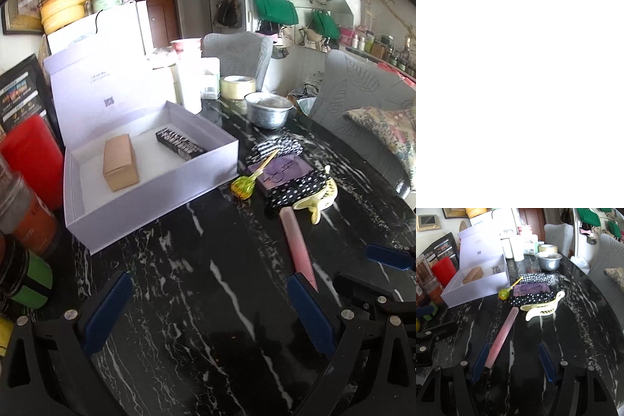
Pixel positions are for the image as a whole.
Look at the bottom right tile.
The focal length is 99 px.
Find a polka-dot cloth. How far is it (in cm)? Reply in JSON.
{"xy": [530, 299], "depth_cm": 20.1}
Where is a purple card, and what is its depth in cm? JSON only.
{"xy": [530, 289], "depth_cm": 23.4}
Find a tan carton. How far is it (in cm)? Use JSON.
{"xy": [473, 277], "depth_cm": 30.6}
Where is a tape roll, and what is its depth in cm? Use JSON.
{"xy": [548, 248], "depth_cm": 37.7}
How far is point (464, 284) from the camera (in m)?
0.314
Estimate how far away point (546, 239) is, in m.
0.666
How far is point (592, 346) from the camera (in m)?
0.132
